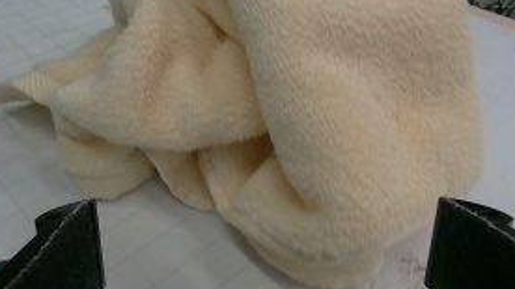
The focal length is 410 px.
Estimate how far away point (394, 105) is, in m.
0.147
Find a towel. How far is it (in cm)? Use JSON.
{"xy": [293, 112], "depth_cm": 13.0}
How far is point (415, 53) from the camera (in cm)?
14.2
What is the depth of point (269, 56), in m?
0.132
